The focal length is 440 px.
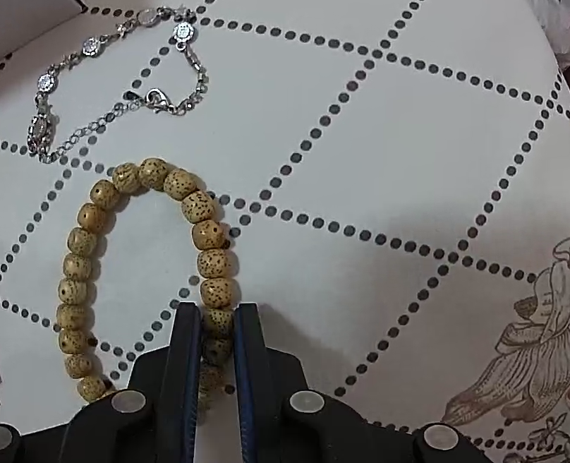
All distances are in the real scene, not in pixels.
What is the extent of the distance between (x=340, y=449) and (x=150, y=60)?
127mm

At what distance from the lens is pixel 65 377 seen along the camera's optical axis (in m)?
0.132

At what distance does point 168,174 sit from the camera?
129 mm

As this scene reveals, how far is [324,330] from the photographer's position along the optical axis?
12.9 cm

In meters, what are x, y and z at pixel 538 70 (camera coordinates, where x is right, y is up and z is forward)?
(0.092, 0.053, 0.127)

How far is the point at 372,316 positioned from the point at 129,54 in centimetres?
11.7

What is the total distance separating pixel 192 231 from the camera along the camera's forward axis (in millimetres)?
131

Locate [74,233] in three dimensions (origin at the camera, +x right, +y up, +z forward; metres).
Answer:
(-0.067, -0.001, 0.129)

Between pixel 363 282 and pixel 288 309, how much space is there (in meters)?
0.024

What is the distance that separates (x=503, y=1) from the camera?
0.419 feet

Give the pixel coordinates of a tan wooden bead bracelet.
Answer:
[77, 235]

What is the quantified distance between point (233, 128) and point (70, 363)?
94 mm

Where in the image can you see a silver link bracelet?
(114, 78)

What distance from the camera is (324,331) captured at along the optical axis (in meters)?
0.129

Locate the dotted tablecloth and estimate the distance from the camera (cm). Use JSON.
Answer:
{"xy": [360, 78], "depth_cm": 13.0}

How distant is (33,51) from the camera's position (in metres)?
0.135

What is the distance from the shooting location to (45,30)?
13.4 centimetres
